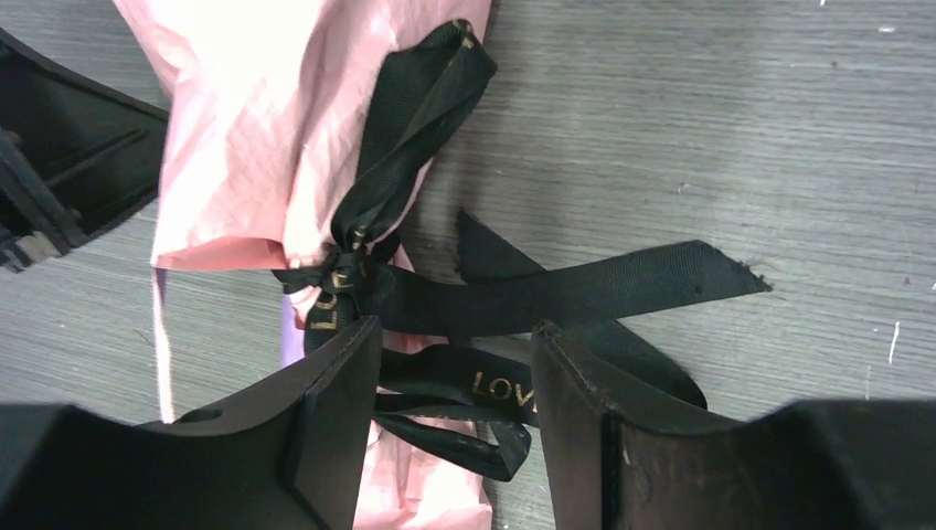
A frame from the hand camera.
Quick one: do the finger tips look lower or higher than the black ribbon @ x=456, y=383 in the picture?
In the picture, the finger tips appear higher than the black ribbon @ x=456, y=383.

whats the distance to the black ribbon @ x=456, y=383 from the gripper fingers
Something like 5.3 centimetres.

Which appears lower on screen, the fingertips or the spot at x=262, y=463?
The spot at x=262, y=463 is lower in the 2D image.

